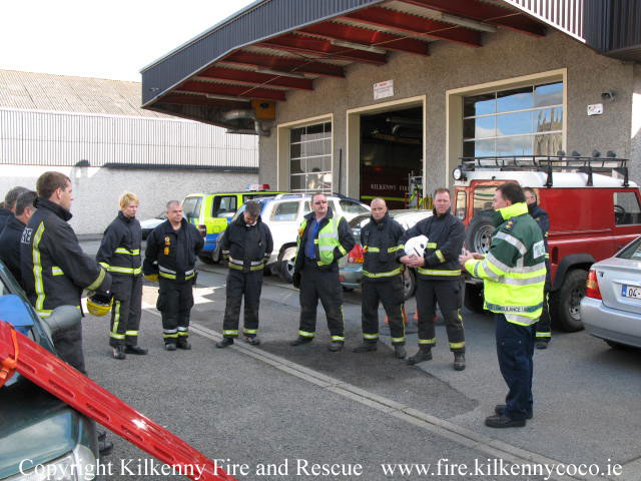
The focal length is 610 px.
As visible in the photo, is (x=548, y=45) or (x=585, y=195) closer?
(x=585, y=195)

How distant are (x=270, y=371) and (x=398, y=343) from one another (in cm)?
155

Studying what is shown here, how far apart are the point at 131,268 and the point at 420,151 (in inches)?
674

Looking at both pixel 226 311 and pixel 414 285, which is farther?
pixel 414 285

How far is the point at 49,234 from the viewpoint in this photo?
15.0ft

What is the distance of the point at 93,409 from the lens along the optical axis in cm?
262

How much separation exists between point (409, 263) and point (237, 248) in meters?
2.31

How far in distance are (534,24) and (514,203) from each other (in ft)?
28.5

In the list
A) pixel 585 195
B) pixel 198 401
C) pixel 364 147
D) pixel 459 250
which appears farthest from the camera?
pixel 364 147

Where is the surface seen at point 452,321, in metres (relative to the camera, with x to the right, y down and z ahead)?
(1.43, 0.87, 6.57)

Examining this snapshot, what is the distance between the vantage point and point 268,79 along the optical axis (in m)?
18.1

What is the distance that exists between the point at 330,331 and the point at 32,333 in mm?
4836

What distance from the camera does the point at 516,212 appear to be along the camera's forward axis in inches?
192

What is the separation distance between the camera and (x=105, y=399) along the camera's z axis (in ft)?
9.24

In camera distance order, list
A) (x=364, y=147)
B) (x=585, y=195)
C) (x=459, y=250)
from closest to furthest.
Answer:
(x=459, y=250) < (x=585, y=195) < (x=364, y=147)

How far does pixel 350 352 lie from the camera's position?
7.34 meters

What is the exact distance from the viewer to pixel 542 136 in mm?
12789

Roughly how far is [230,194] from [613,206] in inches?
372

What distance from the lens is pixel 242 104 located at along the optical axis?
2152 cm

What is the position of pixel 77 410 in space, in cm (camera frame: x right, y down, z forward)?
(-105, 74, 262)

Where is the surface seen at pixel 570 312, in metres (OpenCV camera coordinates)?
(3.31, 0.95, 8.02)

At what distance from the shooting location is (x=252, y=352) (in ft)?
24.0
